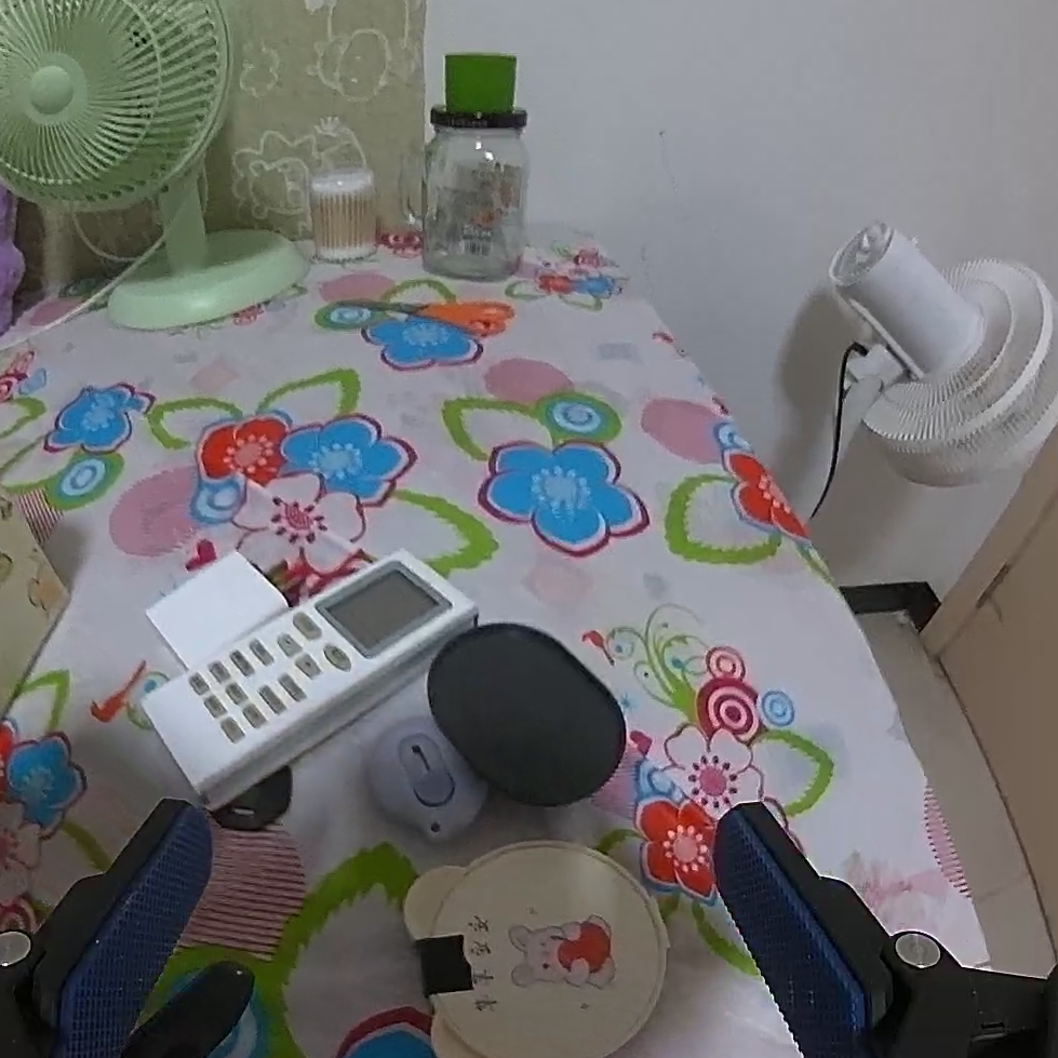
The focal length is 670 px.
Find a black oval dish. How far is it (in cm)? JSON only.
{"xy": [522, 712], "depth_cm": 22.1}
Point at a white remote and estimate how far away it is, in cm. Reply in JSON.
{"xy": [336, 653], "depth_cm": 22.5}
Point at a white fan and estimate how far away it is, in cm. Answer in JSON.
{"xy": [966, 371], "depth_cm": 47.2}
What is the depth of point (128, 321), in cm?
43.5
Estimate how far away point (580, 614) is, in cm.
26.8
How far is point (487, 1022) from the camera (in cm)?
16.5
